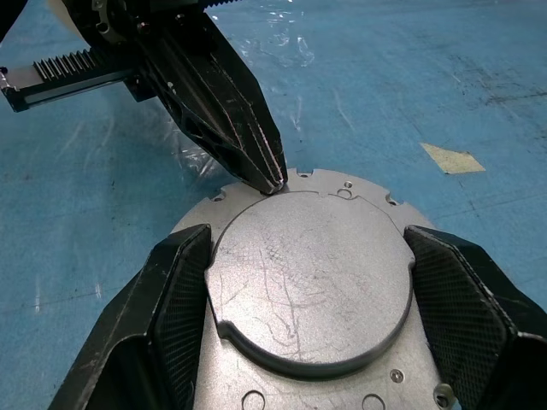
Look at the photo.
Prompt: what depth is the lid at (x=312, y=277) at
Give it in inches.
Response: Approx. 3.4in

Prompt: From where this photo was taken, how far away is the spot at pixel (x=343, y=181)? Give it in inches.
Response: Approx. 4.5in

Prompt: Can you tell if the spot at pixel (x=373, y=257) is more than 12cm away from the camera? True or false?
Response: False

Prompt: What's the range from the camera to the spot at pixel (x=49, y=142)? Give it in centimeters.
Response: Approx. 19.9cm

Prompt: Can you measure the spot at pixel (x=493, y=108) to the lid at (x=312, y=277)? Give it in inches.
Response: Approx. 9.0in

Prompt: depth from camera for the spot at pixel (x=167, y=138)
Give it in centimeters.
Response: Approx. 20.1cm

